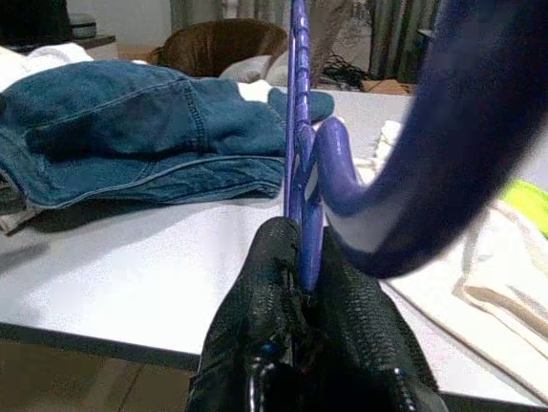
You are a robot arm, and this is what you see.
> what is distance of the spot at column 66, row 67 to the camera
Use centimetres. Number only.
31.4
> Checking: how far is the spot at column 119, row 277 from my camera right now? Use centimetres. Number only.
27.9
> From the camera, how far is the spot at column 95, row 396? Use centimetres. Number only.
87.9
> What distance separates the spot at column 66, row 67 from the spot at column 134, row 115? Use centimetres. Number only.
6.5
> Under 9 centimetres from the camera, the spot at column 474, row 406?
No
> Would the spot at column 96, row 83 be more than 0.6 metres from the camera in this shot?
No
